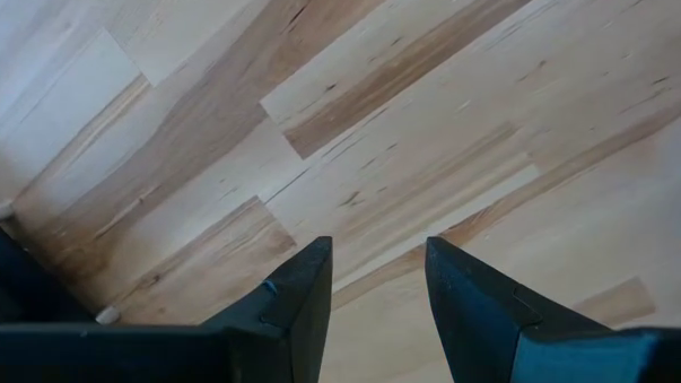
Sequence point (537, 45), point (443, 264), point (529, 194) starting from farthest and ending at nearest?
point (529, 194) → point (537, 45) → point (443, 264)

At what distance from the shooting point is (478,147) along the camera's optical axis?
20.7 centimetres

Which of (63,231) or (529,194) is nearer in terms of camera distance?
(529,194)

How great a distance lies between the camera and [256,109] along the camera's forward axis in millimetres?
215

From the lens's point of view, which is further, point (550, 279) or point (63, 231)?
point (63, 231)

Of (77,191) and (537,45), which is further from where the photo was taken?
(77,191)

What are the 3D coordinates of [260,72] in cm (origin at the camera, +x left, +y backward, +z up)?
(4.5, -20.8, 6.7)

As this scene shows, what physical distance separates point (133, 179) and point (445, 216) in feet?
0.66

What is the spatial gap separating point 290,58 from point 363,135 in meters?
0.06

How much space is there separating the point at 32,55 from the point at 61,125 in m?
0.04

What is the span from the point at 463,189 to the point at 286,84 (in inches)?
4.73

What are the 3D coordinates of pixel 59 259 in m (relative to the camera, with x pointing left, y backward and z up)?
(0.206, -0.272, -0.050)

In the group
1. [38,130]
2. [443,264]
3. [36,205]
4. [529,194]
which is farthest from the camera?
[36,205]

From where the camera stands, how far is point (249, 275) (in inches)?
10.10

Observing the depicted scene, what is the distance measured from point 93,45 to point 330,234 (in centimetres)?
17.8

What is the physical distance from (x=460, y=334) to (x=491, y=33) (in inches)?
6.47

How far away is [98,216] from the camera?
255 millimetres

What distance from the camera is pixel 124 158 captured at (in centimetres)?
23.7

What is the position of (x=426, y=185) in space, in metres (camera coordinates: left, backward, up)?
(-0.052, -0.219, 0.003)

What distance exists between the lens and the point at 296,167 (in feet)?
0.74

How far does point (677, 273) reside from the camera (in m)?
0.22

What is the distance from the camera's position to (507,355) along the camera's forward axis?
6.3 cm

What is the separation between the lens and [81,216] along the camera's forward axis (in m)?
0.26
